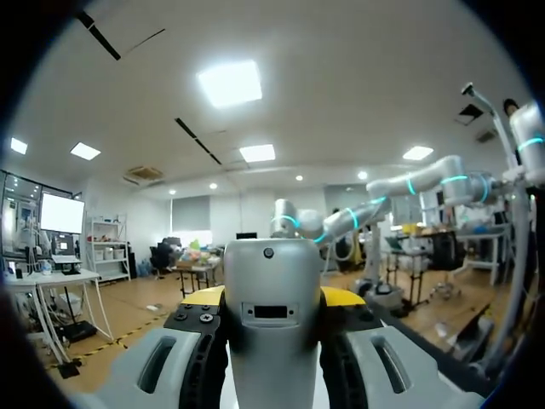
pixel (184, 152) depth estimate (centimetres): 288.7
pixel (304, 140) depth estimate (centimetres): 296.5
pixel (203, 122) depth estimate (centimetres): 214.3
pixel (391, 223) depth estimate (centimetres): 504.2
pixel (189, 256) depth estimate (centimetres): 205.5
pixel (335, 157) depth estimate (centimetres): 368.9
